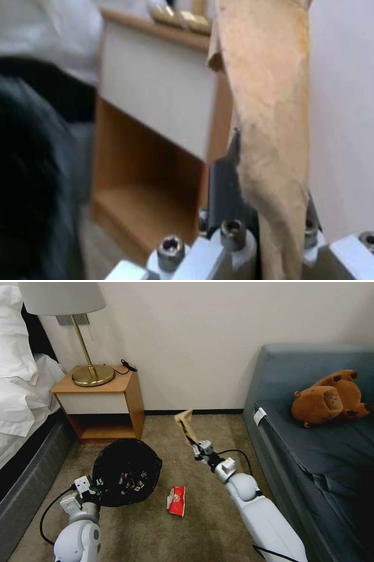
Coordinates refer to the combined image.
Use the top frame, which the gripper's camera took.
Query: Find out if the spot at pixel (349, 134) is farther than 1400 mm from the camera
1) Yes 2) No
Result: 2)
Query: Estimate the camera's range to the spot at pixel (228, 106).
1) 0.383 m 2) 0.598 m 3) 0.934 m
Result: 2)
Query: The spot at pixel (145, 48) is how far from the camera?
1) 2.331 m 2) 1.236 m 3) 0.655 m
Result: 3)
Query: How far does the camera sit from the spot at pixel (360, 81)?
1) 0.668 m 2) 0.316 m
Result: 1)
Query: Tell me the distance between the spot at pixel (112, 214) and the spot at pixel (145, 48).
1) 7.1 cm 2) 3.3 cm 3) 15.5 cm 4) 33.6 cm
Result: 4)
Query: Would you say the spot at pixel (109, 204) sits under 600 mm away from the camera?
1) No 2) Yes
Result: 1)
